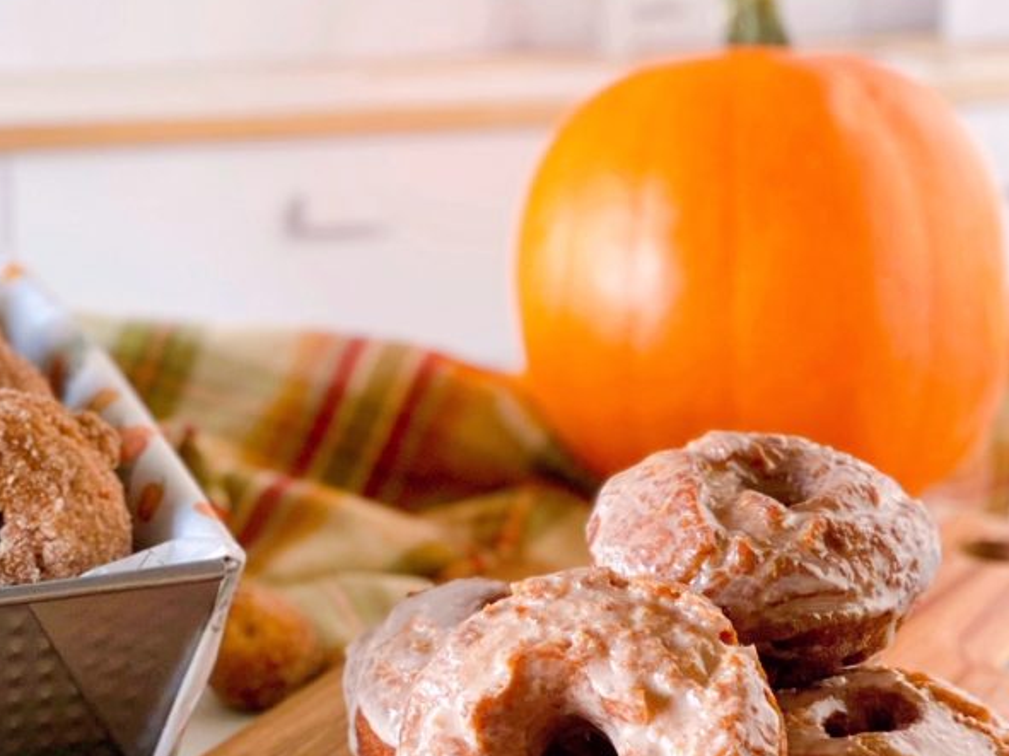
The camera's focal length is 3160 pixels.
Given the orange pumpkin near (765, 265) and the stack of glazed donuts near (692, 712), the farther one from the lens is the orange pumpkin.
